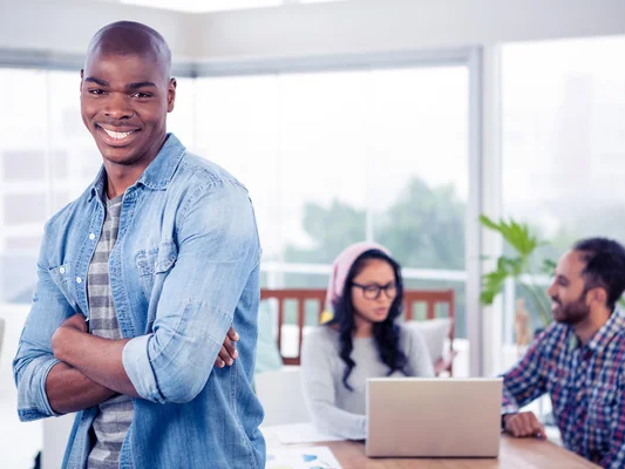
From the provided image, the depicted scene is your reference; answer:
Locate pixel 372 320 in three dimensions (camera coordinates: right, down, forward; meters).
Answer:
(0.22, 0.32, 2.97)

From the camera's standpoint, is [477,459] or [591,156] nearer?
[477,459]

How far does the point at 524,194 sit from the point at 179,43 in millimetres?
2227

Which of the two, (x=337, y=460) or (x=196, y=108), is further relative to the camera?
(x=196, y=108)

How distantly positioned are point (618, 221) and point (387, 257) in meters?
2.26

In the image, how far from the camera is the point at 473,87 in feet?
14.5

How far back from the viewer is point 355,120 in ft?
16.0

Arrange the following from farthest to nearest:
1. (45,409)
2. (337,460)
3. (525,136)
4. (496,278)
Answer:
(525,136)
(496,278)
(337,460)
(45,409)

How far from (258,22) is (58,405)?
3.47 meters

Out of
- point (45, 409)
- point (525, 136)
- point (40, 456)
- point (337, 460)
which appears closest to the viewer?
point (45, 409)

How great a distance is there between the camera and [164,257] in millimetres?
1305

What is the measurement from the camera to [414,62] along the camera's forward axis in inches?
180

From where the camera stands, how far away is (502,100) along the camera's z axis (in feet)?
14.5

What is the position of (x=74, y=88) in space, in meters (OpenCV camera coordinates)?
(-1.27, -0.78, 4.27)

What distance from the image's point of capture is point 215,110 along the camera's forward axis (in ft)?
16.3

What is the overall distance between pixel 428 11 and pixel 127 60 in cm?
318

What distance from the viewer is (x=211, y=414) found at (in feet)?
4.36

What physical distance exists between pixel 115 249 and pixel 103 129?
204 millimetres

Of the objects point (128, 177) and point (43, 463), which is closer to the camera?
point (128, 177)

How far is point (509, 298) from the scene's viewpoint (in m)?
4.76

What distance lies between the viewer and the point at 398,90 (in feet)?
15.4

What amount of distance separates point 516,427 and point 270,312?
1984mm

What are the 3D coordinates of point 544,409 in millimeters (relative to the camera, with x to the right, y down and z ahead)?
(1476, 1114, 5082)
